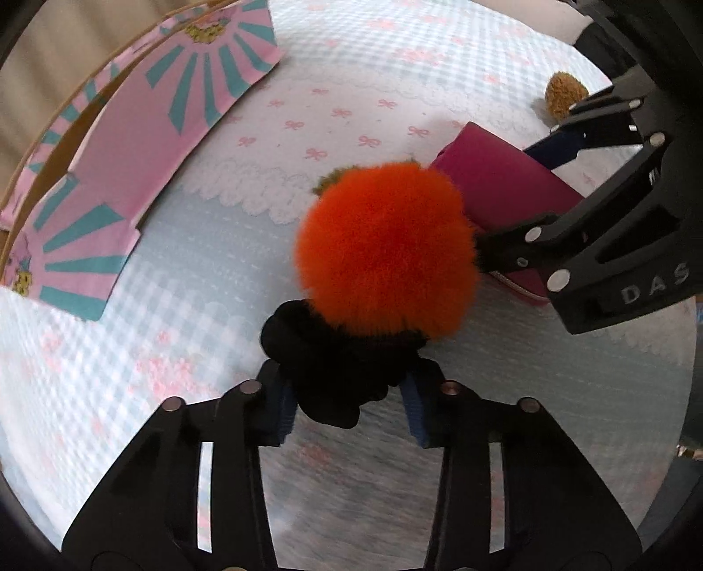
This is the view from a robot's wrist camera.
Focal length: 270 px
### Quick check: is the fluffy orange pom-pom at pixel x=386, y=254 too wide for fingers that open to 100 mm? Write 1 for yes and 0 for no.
0

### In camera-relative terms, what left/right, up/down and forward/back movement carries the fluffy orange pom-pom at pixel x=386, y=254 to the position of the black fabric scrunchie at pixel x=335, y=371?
17 mm left / 41 mm down / 9 mm forward

